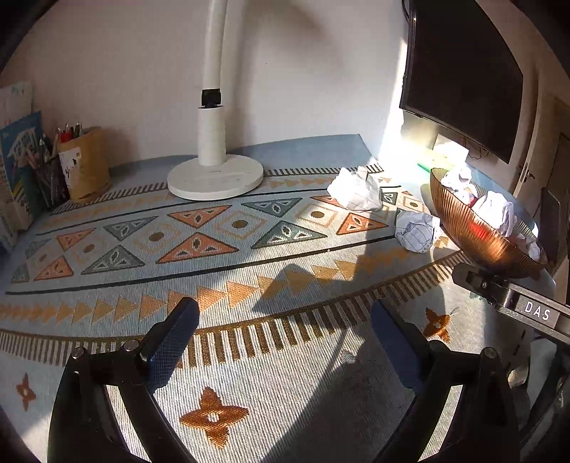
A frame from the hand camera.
how far is point (x=324, y=284) from point (x=158, y=335) in real life
Tell me briefly.
The Euclidean distance from point (x=158, y=335) to point (x=324, y=284) measures 0.146 metres.
How far apart are point (x=295, y=134) and point (x=249, y=302) in real space, point to point? Tell me briefly.
The actual distance between point (x=295, y=134) and point (x=249, y=302) is close to 0.376 metres.
Which sits in front relative to the camera, point (x=239, y=319) or point (x=394, y=67)? Tell me briefly.
In the depth comparison of point (x=239, y=319) and point (x=394, y=67), the closer one is point (x=239, y=319).
What's the camera depth reading for point (x=158, y=335)? Tell me briefly.
In this image, the depth of point (x=158, y=335) is roughly 0.071 metres.
Which object lies further away from the lens, point (x=140, y=186) or point (x=249, y=302)? Tell me briefly.
Given point (x=140, y=186) and point (x=249, y=302), the farther one from the lens is point (x=140, y=186).
Tell which is farther away: point (x=295, y=134) or point (x=324, y=284). Tell me briefly.
Of point (x=295, y=134) and point (x=324, y=284), the one sitting further away is point (x=295, y=134).
need distance point (x=239, y=319) to point (x=394, y=67)
Tell me briefly.
The 3D distance between point (x=239, y=319) and point (x=394, y=67) comes to 0.600 metres.
